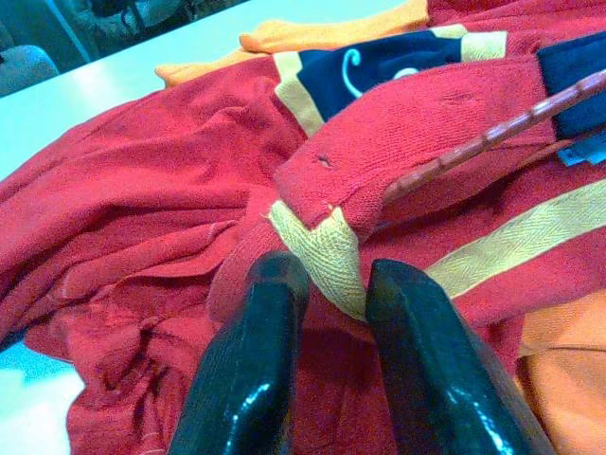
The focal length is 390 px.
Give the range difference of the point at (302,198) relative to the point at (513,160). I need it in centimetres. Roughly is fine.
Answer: -3
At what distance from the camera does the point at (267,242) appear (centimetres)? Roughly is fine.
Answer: 11
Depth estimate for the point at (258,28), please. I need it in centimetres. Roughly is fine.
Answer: 48
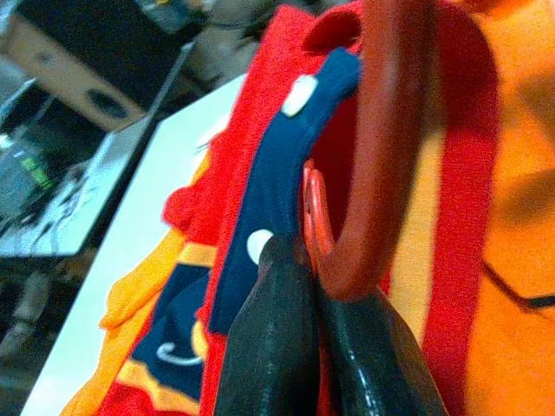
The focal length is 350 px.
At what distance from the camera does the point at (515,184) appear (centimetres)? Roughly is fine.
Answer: 18
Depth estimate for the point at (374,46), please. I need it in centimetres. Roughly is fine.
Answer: 6
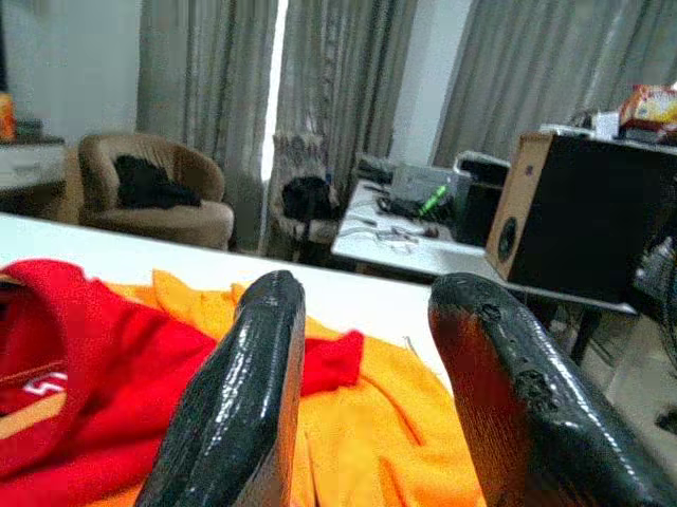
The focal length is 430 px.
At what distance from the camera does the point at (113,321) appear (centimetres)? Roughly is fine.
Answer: 29
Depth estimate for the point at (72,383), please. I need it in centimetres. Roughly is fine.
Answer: 25
